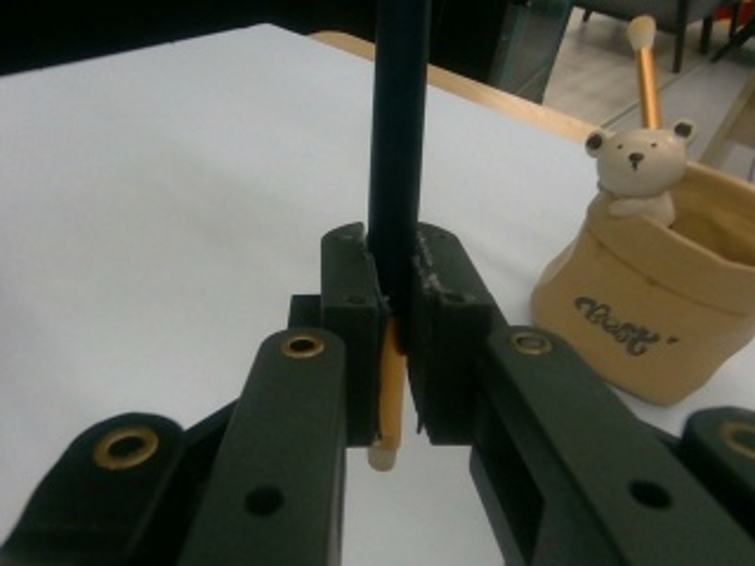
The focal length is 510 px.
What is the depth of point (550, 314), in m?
0.23
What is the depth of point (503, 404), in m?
0.07
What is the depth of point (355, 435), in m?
0.09
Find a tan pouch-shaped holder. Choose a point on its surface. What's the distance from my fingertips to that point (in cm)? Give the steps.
Where the fingertips would meet: at (388, 312), depth ≈ 11.2 cm
Tan pouch-shaped holder: at (657, 295), depth ≈ 18.8 cm
Ahead = object depth − fingertip depth = 18.8 − 11.2 = 7.6 cm
Right of the fingertips ≈ 10.5 cm
Down from the fingertips ≈ -0.2 cm
Total distance = √(ahead² + right² + down²) = √(7.6² + 10.5² + (-0.2)²) = 13.0 cm
